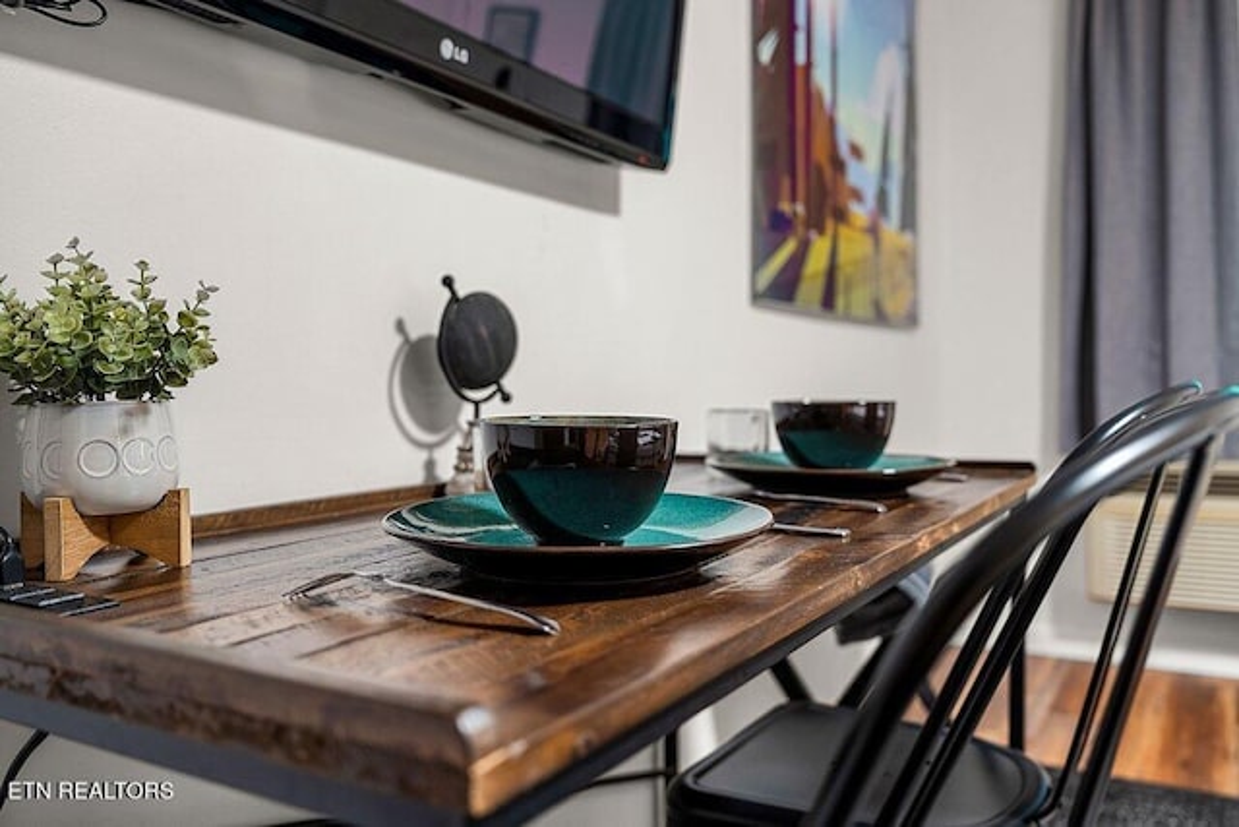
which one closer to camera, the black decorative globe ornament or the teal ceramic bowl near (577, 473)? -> The teal ceramic bowl
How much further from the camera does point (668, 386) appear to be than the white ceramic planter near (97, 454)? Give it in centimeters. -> Approx. 108 cm
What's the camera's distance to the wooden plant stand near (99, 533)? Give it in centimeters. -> Approx. 113 cm
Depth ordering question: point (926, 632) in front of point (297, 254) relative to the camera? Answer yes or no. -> Yes
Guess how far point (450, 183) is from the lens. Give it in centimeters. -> Approx. 169 cm
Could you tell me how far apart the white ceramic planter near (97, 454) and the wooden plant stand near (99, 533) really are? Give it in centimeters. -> Approx. 6 cm
